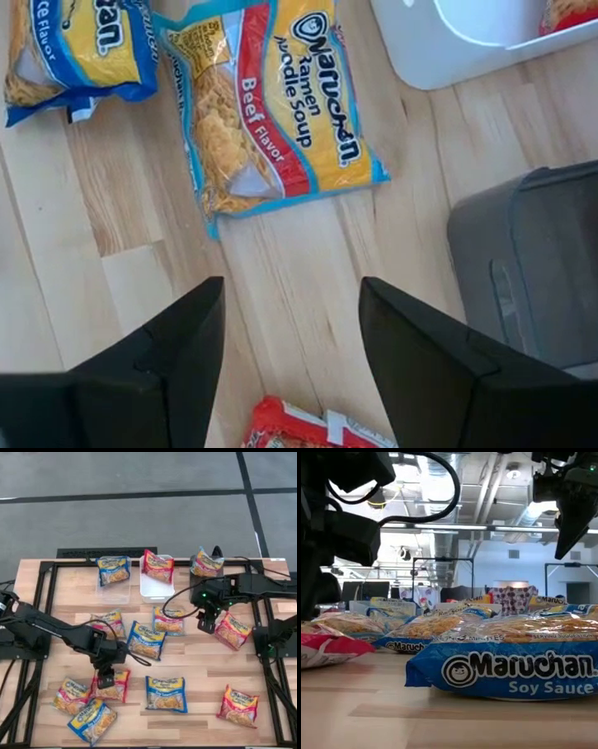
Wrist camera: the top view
> L/R offset to the blue-and-red beef packet at pixel (271,106) from the tips, in inches?
Left 0.2 inches
> Does the end effector need a leftward or rightward shift to align with the dark bin at pixel (551,261)?
Right
> How far forward is the dark bin at pixel (551,261), measured from the fingertips along where the gripper points, in inches?
5.3 inches
> If I want the jaws centered on the blue-and-red beef packet at pixel (271,106) vertically in the wrist view, how far up or down do I go, in inches?
Up 1.5 inches
> camera to the blue-and-red beef packet at pixel (271,106) distance pls
Use inches.
8.9 inches
